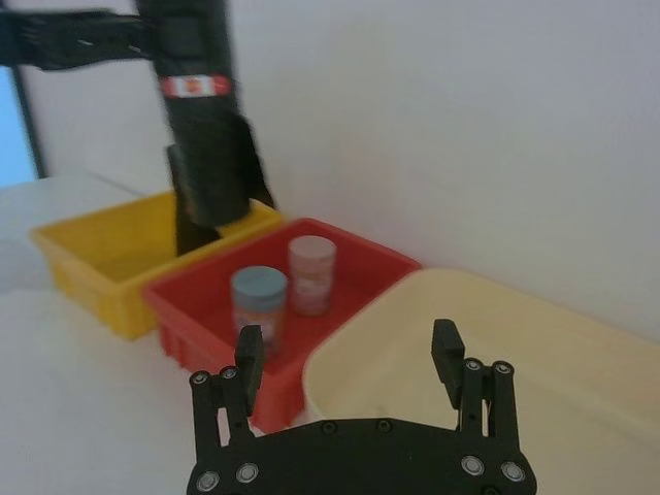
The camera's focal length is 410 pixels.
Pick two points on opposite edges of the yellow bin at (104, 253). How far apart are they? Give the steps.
Real size: about 23.3 cm
Edges: (60, 290), (261, 234)
Apparent size = sqrt((261 - 60)^2 + (290 - 234)^2) = 209 px
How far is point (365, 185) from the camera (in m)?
0.487
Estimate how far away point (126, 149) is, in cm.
70.7
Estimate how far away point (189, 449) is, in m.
0.320
